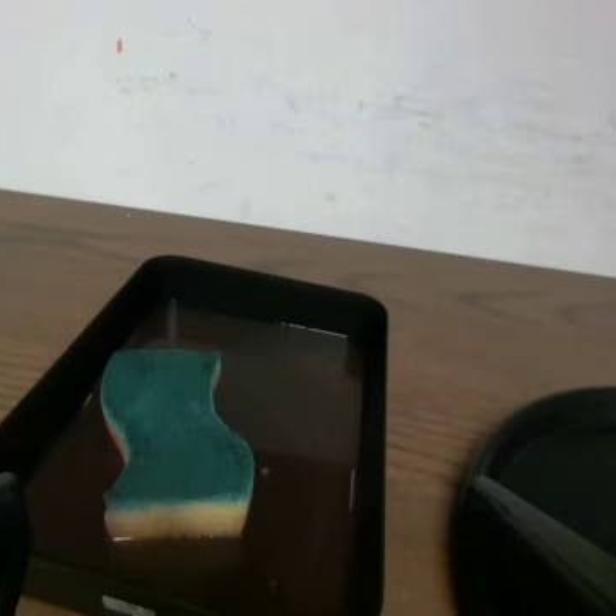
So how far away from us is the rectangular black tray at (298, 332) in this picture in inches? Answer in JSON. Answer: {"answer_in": 17.3}
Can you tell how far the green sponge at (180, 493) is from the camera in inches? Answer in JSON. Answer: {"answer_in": 10.2}
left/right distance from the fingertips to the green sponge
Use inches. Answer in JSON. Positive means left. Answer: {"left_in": 1.2}
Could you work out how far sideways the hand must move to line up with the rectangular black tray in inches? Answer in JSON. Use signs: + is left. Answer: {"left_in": -1.7}
